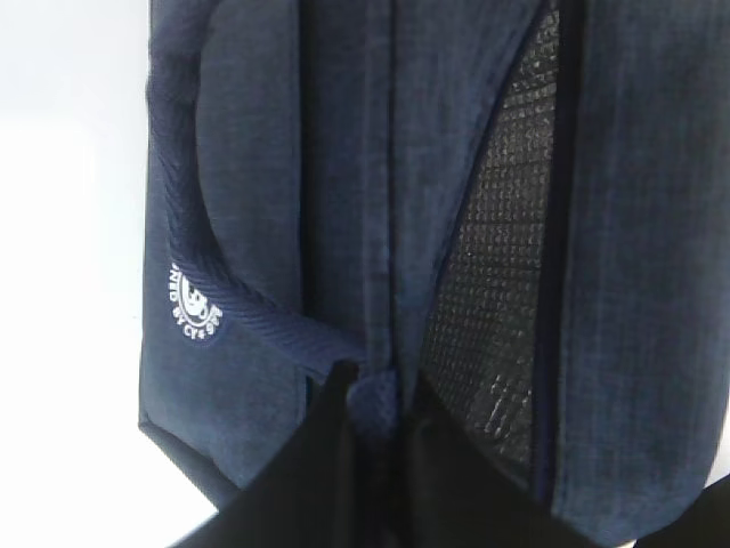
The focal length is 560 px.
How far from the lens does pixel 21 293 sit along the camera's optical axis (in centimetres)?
29.4

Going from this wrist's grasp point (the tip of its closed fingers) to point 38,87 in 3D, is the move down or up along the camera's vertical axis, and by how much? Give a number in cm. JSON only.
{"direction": "up", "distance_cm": 11.9}

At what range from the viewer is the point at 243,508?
6.9 cm

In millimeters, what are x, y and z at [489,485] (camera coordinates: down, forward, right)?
(30, 74, 16)

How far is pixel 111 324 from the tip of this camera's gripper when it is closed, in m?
0.223

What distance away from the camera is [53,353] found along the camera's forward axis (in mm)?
295

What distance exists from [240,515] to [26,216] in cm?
28.2

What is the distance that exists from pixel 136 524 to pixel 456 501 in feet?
0.936

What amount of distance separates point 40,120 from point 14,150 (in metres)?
0.020

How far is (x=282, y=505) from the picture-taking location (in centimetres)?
6.9

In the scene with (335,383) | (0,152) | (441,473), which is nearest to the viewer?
(441,473)

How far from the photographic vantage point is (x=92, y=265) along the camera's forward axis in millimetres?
296

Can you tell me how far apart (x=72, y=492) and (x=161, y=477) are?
4.6cm

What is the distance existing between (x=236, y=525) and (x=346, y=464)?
0.063ft

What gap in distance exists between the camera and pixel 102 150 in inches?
11.67

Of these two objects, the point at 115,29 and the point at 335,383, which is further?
the point at 115,29

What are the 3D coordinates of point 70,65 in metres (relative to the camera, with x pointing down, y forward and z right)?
(-0.099, 0.295, -0.154)

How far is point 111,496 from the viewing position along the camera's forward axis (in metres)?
0.297

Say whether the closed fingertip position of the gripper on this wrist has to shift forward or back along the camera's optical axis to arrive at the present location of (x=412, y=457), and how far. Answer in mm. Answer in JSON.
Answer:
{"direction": "back", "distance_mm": 39}

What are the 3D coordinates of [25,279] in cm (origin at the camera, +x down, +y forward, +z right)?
(1.2, 29.4, -17.6)

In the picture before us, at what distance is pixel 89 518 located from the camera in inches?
11.67

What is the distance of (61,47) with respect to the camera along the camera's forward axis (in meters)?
0.295

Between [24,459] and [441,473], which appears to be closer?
[441,473]

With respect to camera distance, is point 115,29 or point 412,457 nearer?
point 412,457

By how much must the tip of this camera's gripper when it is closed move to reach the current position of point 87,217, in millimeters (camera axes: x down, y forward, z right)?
(-52, 175, -148)

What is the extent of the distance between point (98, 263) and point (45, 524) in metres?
0.139

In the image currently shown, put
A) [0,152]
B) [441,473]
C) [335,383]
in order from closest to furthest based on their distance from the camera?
[441,473], [335,383], [0,152]
